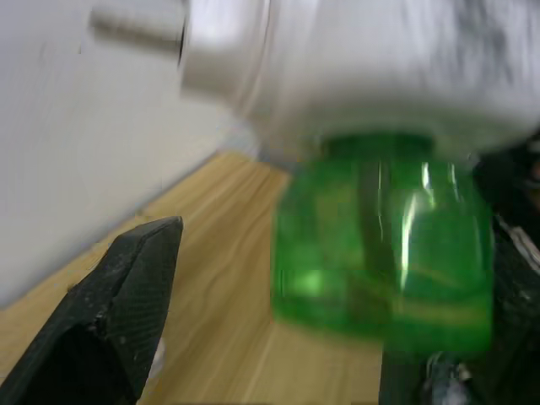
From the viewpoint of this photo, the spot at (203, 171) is 49 centimeters away.
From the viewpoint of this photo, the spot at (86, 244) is 33 centimeters away.
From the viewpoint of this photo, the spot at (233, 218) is 41 centimeters away.
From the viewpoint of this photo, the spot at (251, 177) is 50 centimeters away.
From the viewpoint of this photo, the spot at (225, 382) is 25 centimeters away.
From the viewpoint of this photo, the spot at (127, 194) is 41 centimeters away.
